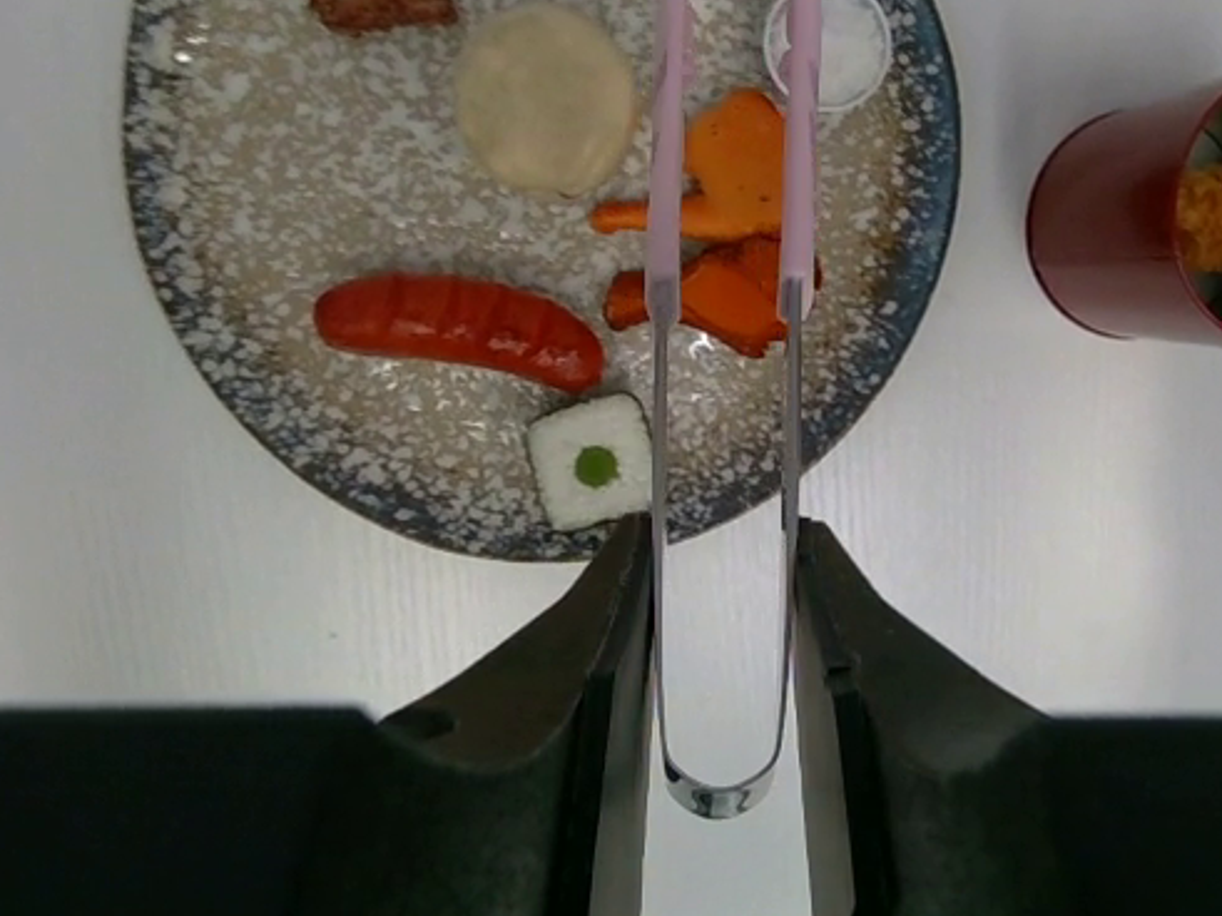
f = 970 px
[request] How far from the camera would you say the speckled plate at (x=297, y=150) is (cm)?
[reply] 32.1 cm
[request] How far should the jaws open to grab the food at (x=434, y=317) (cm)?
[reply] 2.7 cm
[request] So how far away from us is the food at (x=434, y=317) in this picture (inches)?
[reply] 12.1 in
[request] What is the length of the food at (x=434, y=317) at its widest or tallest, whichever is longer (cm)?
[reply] 9.1 cm
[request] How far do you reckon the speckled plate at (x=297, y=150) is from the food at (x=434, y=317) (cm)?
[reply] 7.7 cm
